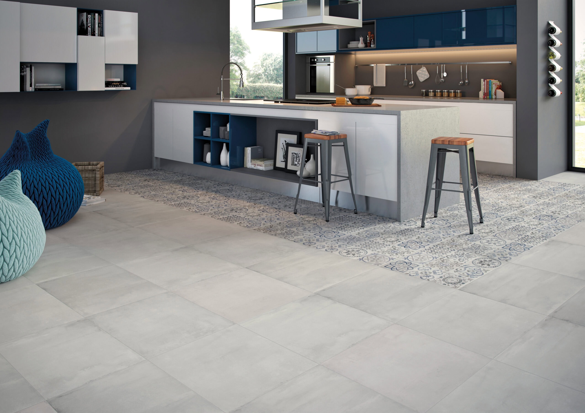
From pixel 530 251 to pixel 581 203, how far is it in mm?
1842

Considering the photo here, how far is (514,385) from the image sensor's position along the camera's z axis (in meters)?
2.01

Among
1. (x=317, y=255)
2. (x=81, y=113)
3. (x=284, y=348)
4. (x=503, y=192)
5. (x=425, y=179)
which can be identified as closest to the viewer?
(x=284, y=348)

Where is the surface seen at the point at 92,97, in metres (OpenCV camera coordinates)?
(-2.50, -1.36, 6.75)

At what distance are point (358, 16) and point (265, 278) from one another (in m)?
3.85

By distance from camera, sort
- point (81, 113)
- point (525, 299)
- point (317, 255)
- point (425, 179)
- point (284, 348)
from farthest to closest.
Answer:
1. point (81, 113)
2. point (425, 179)
3. point (317, 255)
4. point (525, 299)
5. point (284, 348)

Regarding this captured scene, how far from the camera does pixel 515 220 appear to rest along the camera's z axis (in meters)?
4.44

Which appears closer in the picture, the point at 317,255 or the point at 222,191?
the point at 317,255

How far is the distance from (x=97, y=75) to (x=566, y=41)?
5628 mm

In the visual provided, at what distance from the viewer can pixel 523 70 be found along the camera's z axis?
20.3ft

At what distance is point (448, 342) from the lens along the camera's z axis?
235cm

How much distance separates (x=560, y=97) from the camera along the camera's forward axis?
21.5 ft

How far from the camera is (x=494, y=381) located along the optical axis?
80.3 inches

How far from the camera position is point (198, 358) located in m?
2.24

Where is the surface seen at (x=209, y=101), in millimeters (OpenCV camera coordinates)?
(-966, -1222, 6297)

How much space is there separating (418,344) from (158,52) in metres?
6.06

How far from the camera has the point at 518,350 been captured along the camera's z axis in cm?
228

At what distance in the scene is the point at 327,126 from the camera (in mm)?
4895

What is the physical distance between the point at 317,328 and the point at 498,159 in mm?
4892

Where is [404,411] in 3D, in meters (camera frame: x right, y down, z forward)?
(0.39, 0.71, 1.86)

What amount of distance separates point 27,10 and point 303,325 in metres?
5.02

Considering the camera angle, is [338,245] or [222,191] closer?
[338,245]

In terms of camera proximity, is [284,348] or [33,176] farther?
[33,176]
